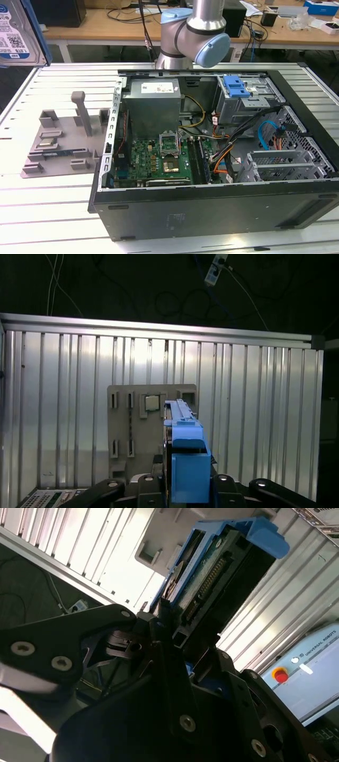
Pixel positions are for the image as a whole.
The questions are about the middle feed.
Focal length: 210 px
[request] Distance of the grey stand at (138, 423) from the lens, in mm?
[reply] 487 mm
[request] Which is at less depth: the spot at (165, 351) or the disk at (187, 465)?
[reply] the disk at (187, 465)
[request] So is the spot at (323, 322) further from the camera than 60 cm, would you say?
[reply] yes
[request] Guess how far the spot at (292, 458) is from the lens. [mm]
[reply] 545 mm
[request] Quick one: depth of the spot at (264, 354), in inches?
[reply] 20.9 in
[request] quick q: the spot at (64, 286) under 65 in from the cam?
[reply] yes
